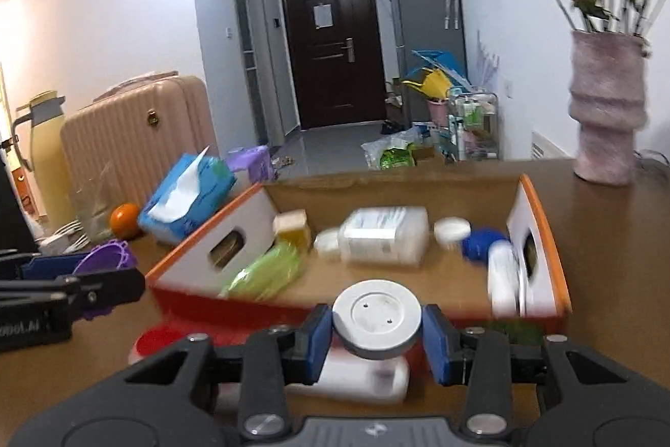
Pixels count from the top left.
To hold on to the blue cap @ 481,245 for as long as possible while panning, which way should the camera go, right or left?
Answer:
right
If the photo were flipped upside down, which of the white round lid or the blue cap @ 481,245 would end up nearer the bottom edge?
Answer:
the blue cap
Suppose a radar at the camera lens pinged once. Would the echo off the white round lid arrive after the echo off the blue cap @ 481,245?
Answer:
no
